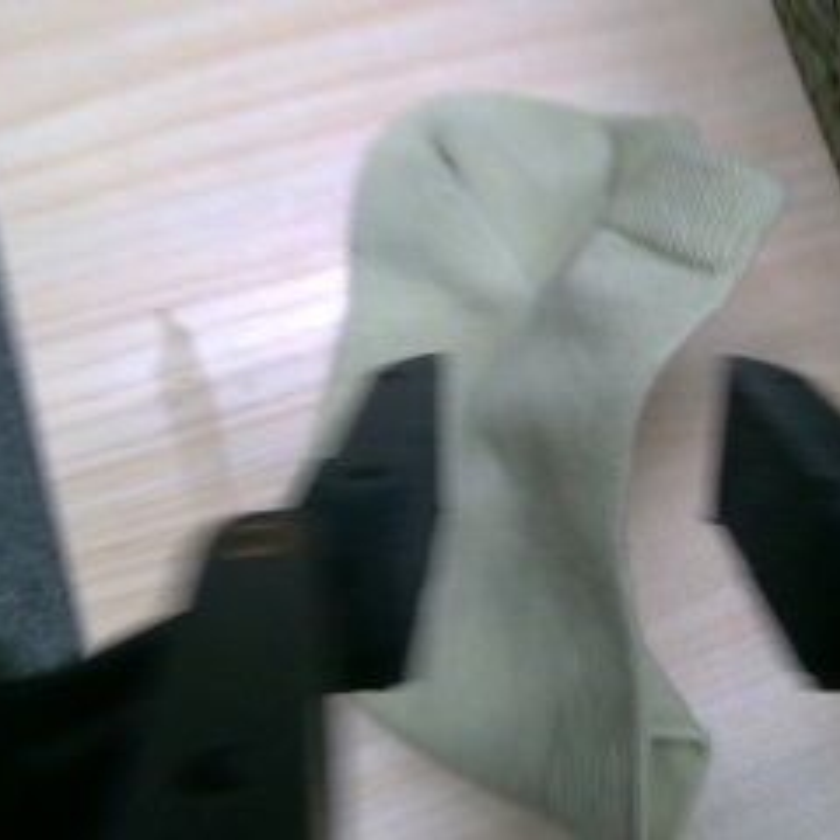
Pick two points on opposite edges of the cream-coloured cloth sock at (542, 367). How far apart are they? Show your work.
True span ≈ 13.5 cm
Edge pixels: (486, 780), (577, 115)
Span in pixels = √((577 - 486)² + (780 - 115)²) = 671 px
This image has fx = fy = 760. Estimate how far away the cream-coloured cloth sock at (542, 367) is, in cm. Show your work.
Distance from the camera = focal length · true span / span in pixels = 760 · 13.5 / 671 = 15.3 cm
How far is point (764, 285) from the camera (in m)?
0.160
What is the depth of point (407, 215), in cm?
16.0
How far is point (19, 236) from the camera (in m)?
0.158
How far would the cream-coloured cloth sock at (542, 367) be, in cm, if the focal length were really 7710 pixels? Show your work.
Distance from the camera = focal length · true span / span in pixels = 7710 · 13.5 / 671 = 155.1 cm
